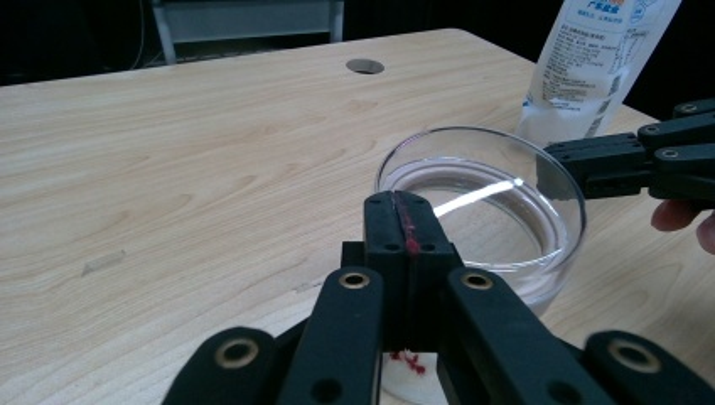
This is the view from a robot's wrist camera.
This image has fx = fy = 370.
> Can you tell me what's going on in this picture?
A black gripper is in front of a clear container on a light wooden table, with another black gripper and a printed pouch to the right.
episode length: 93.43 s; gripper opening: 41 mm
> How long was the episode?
93.43 s
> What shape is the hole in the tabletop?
The hole is round.
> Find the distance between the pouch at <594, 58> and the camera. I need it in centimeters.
28.1 cm
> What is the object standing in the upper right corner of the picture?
It's a whitish plastic pouch with printed text on it.
